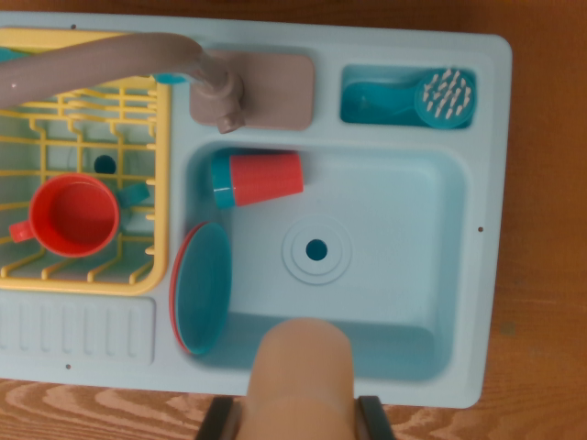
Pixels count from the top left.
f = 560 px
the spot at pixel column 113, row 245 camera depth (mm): 461
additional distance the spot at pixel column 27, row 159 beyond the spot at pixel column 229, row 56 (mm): 82
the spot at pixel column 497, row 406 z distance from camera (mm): 523
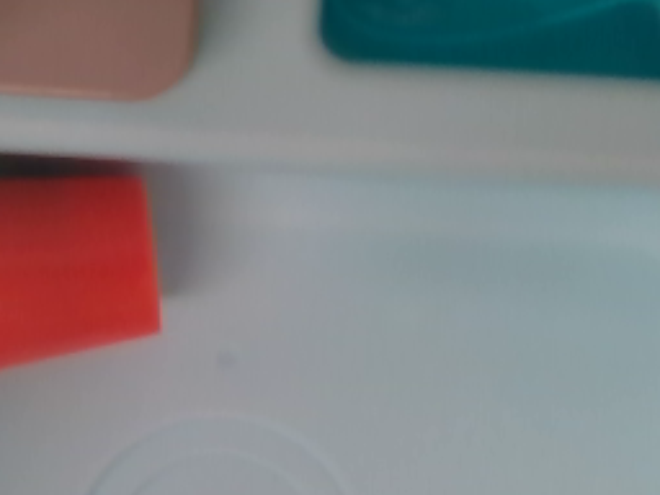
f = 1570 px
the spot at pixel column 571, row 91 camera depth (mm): 252
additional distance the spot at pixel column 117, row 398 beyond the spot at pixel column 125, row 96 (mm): 81
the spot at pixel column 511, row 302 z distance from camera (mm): 320
